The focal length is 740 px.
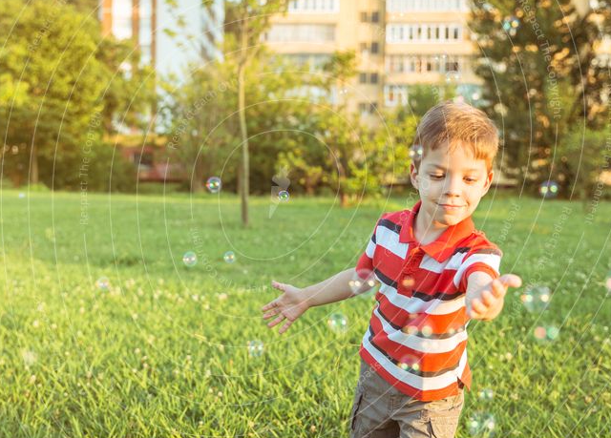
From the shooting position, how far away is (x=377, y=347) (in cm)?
222

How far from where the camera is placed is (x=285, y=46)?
523 centimetres

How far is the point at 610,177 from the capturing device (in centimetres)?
1354

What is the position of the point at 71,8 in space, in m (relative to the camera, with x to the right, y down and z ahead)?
(-2.36, -2.13, 7.33)

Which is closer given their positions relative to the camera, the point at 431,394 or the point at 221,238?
the point at 431,394

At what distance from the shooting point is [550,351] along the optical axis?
11.3 feet

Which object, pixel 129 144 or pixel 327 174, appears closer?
pixel 129 144

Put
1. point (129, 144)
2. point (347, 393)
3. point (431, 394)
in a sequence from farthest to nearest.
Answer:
point (129, 144)
point (347, 393)
point (431, 394)

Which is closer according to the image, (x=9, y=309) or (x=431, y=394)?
(x=431, y=394)

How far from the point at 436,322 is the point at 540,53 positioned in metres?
7.89

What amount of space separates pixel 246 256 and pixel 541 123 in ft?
22.4

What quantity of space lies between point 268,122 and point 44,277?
2.53 m

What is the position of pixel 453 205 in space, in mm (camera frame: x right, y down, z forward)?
(414, -37, 2069)

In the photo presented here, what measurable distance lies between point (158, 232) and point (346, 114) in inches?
86.7

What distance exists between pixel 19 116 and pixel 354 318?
5.81 m

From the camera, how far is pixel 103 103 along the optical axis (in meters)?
5.60

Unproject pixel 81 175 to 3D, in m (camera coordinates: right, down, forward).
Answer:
(-1.57, -0.31, 5.11)

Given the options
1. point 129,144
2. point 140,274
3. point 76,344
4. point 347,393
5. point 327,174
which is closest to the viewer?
point 347,393

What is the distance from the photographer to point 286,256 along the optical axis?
223 inches

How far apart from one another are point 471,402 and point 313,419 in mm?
645

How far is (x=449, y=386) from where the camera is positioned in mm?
2154

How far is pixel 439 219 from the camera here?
2111mm

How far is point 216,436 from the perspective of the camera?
2.62m
